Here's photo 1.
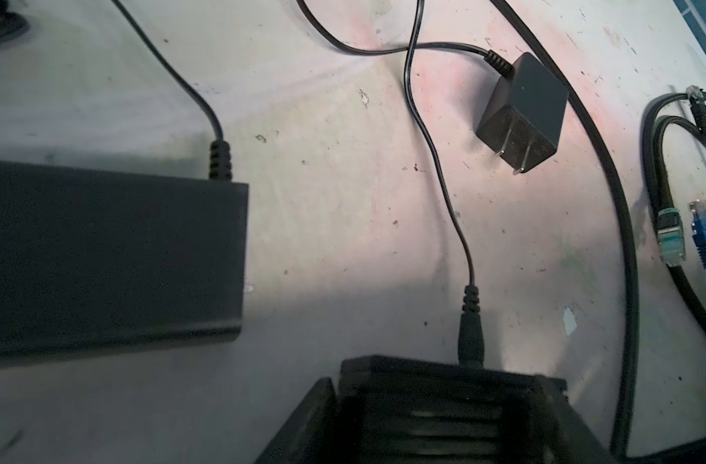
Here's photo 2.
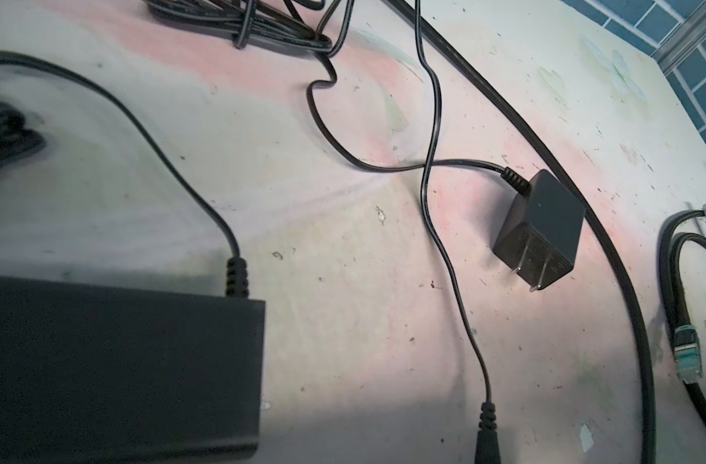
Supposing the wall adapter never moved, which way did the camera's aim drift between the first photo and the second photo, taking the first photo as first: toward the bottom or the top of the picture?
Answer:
The top.
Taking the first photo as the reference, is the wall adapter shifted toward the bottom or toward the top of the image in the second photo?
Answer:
Toward the bottom.
